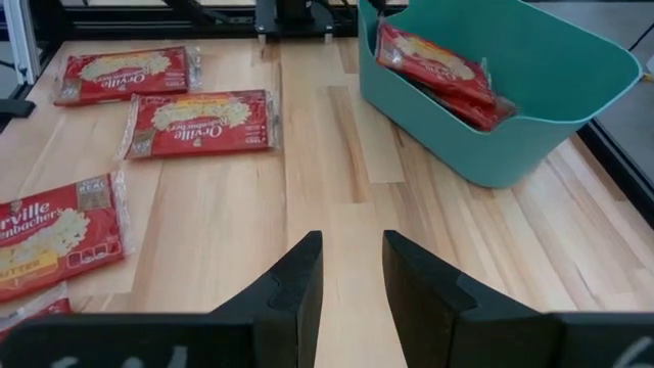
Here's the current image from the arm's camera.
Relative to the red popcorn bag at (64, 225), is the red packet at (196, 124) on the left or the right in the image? right
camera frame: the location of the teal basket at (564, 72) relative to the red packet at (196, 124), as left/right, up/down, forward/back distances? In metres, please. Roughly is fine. 0.43m right, 0.06m up and 0.01m back
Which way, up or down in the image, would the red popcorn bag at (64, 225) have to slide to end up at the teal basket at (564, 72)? up
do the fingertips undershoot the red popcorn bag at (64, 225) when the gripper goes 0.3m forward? no
